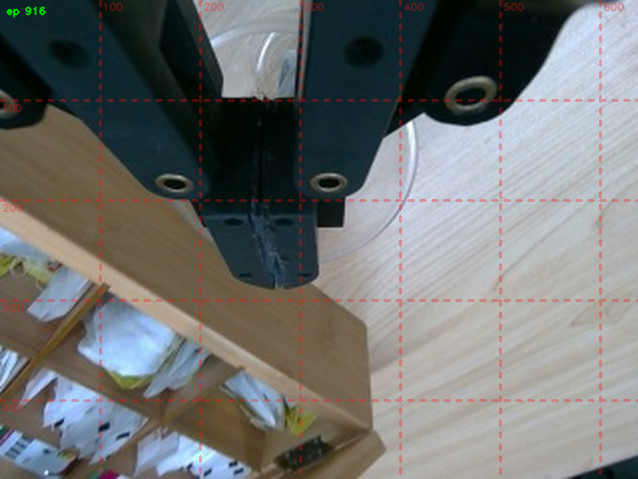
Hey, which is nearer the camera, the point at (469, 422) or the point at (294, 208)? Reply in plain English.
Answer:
The point at (294, 208), by the look of it.
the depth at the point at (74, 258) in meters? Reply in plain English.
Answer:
Roughly 0.162 m.
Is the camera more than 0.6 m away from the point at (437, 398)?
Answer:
No
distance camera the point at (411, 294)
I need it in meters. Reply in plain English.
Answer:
Maybe 0.269 m.
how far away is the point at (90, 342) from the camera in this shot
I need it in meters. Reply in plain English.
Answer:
0.210 m.
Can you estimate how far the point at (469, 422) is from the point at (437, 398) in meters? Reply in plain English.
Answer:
Somewhere around 0.043 m.
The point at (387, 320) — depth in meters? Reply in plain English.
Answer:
Depth: 0.282 m.
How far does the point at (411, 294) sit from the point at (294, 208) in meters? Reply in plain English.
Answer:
Roughly 0.197 m.
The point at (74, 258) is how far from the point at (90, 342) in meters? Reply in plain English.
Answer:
Approximately 0.067 m.
